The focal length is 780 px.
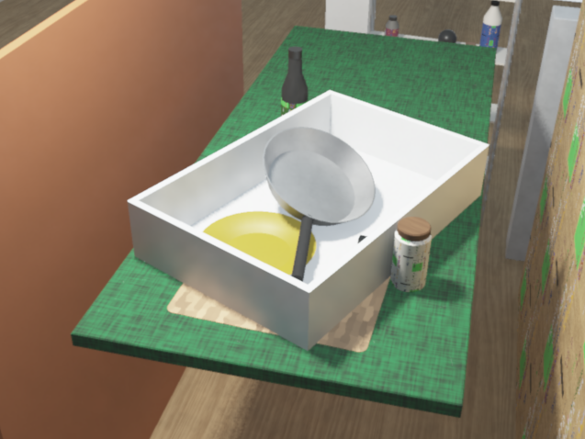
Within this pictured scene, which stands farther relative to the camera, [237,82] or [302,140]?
[237,82]

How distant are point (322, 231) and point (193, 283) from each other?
0.941 ft

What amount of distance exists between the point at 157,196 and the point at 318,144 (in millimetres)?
373

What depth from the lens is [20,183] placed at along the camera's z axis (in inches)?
54.66

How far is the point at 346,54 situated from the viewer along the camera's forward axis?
2.256 metres

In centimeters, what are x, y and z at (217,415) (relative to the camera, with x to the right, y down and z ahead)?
(-22.1, 57.7, 230.9)

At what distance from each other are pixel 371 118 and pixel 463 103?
15.81 inches

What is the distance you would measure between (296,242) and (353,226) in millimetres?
130

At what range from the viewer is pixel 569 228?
5.905ft

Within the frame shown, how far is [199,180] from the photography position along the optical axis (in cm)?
149.4

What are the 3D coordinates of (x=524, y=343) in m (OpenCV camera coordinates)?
(0.708, 0.380, 2.352)

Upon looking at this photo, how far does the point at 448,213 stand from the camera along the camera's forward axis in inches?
59.82

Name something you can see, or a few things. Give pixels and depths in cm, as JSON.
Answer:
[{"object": "pan", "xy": [316, 182], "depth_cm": 156.9}, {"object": "jar", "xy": [410, 254], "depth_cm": 130.8}]

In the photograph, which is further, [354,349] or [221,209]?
[221,209]

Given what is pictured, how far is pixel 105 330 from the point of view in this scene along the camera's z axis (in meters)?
1.277

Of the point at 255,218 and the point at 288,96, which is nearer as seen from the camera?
the point at 255,218

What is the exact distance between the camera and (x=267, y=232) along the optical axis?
1.495 meters

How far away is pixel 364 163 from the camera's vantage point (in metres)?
1.595
